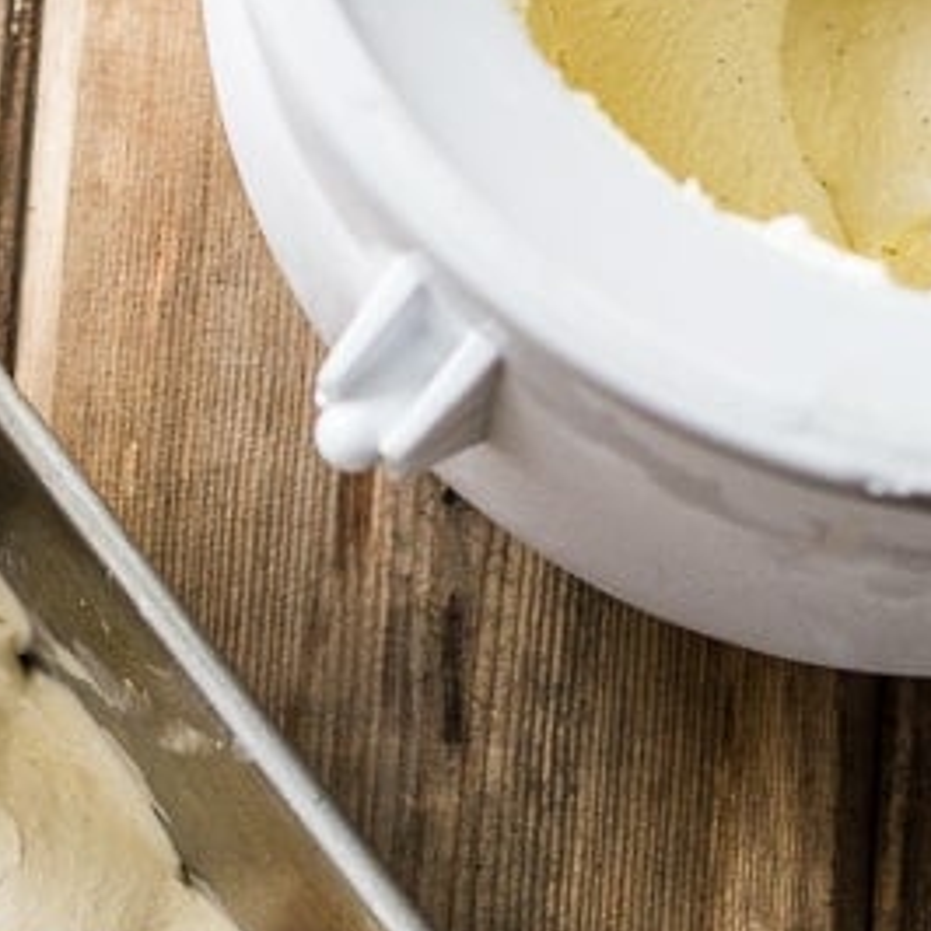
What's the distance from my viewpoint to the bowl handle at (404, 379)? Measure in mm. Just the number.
565
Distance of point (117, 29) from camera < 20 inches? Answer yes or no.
no
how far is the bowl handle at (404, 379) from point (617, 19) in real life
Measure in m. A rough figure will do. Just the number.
0.09
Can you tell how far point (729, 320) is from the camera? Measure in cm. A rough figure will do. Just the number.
56
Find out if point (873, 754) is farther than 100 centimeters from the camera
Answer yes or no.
no
